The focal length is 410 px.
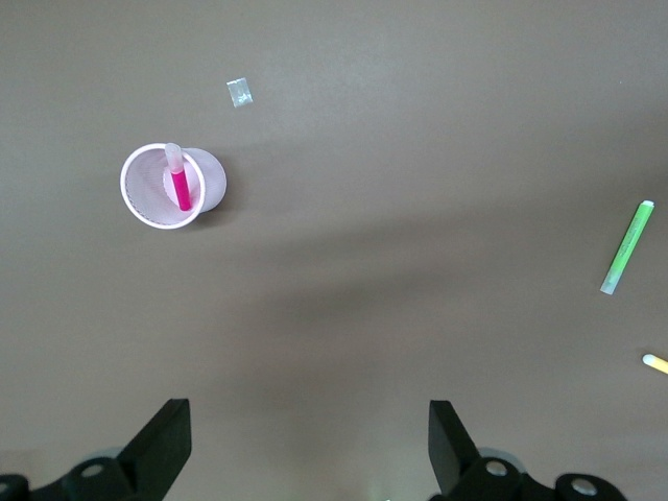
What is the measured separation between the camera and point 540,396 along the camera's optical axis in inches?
23.61

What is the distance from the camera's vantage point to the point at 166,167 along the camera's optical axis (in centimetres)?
50.8

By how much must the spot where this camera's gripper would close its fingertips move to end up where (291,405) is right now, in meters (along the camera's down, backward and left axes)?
(0.163, -0.441, 0.058)

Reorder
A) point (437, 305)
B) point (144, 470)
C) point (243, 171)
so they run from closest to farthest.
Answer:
point (144, 470) → point (243, 171) → point (437, 305)

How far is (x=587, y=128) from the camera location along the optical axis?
19.69 inches

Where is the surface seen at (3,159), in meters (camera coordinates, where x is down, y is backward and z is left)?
(-0.123, -0.514, 0.427)

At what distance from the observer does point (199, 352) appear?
583 millimetres

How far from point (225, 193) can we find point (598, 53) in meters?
0.486

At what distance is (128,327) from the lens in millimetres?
573

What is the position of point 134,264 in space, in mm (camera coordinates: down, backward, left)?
(13, -550, 277)

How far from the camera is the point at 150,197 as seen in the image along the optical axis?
47.8 cm

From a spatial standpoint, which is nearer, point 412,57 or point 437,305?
point 412,57

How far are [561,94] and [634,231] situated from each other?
202 millimetres

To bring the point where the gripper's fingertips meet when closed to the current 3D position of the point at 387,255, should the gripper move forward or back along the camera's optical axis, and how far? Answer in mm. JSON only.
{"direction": "forward", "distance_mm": 380}

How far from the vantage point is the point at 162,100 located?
0.495 m

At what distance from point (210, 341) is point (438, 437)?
0.498 m

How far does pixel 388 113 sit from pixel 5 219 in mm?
522

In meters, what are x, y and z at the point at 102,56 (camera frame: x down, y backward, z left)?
(-0.239, -0.483, 0.282)

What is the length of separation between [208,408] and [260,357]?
0.120 metres

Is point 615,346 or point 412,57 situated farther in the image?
point 615,346

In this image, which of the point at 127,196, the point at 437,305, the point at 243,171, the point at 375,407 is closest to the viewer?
the point at 127,196

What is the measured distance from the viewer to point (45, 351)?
22.99 inches

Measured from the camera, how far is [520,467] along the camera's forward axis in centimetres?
63.3

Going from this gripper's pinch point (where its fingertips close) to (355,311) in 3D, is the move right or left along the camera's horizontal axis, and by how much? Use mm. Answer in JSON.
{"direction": "right", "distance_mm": 36}

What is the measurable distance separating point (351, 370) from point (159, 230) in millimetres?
331

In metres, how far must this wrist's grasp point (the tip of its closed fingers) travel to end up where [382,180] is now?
0.394

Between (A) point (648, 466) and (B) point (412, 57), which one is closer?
(B) point (412, 57)
